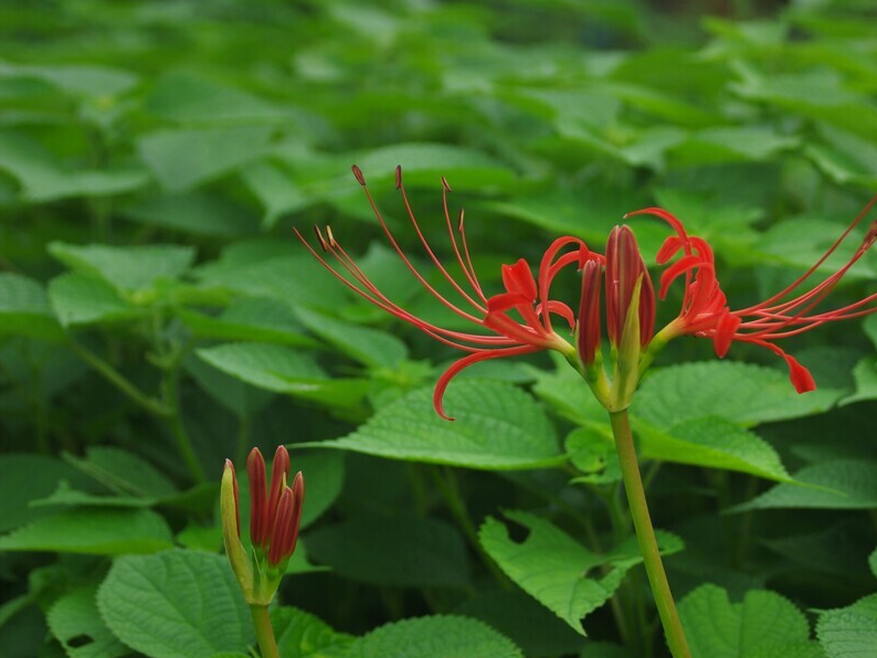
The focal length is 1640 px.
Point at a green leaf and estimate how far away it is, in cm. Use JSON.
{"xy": [464, 438], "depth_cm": 55.5}
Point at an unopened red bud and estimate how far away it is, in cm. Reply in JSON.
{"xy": [626, 286], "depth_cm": 43.0}
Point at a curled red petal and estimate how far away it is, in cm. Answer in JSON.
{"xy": [467, 364], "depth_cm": 42.7}
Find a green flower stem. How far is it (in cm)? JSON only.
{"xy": [655, 565], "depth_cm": 43.3}
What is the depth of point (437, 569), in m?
0.64
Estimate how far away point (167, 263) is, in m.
0.73
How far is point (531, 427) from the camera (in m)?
0.58
